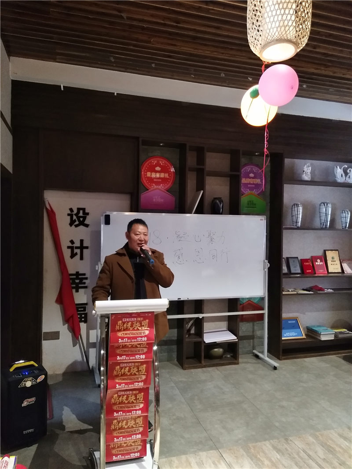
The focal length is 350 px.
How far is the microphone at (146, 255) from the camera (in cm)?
264.5
